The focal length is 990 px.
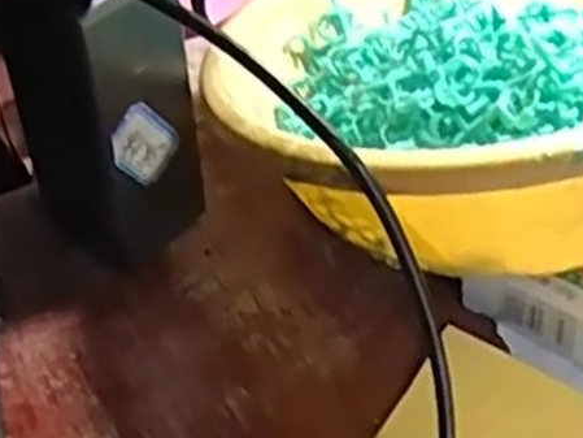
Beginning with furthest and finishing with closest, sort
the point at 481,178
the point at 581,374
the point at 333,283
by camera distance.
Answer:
the point at 333,283, the point at 581,374, the point at 481,178

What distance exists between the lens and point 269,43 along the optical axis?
1.434 ft

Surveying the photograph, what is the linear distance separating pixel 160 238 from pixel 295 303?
6.5 cm

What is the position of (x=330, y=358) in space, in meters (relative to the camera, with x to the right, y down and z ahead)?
(0.014, 0.051, 0.374)

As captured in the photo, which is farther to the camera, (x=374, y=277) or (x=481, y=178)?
(x=374, y=277)

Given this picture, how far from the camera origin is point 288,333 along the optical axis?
15.04 inches

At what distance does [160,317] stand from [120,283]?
25mm

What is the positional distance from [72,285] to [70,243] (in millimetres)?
19

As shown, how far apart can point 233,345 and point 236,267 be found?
0.132 feet

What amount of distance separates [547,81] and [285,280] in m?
0.130

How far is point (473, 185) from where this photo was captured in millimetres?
289

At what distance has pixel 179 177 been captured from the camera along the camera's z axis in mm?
399

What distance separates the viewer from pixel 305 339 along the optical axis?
1.245 ft

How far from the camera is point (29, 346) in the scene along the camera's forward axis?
38.3cm

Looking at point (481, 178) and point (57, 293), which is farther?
point (57, 293)

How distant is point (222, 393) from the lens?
36.5cm

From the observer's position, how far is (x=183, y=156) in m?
0.393

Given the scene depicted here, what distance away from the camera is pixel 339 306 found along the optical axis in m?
0.390

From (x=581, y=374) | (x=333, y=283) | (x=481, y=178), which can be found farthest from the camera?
(x=333, y=283)

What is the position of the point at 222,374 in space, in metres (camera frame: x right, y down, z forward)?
(-0.026, 0.057, 0.371)

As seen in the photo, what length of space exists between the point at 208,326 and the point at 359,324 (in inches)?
2.28

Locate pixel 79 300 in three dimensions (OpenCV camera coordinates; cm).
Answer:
(-8.5, 3.3, 39.8)
